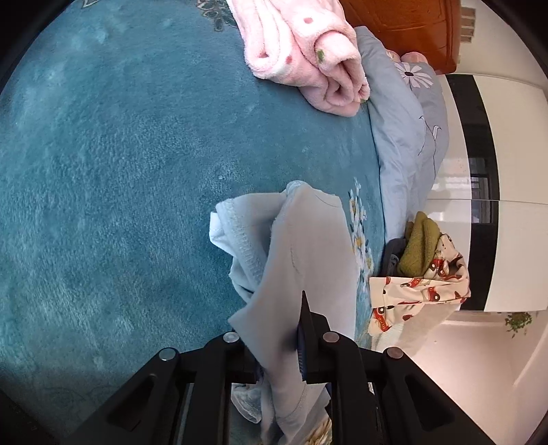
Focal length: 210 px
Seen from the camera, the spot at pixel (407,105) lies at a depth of 39.1 cm.
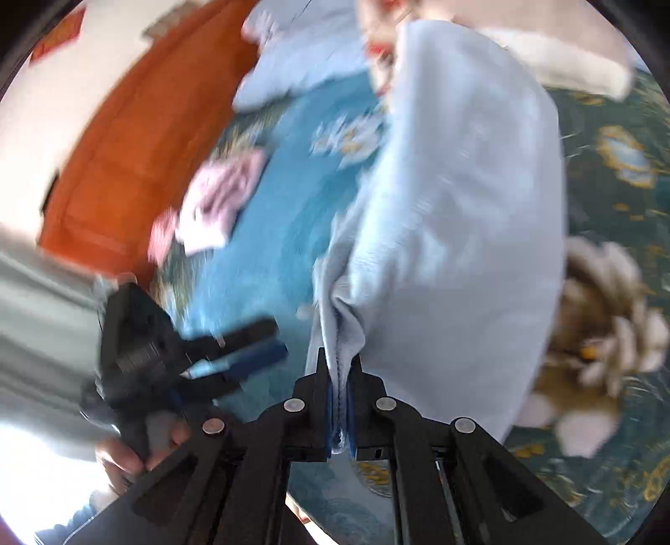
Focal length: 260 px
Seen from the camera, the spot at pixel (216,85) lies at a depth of 73.1 cm.
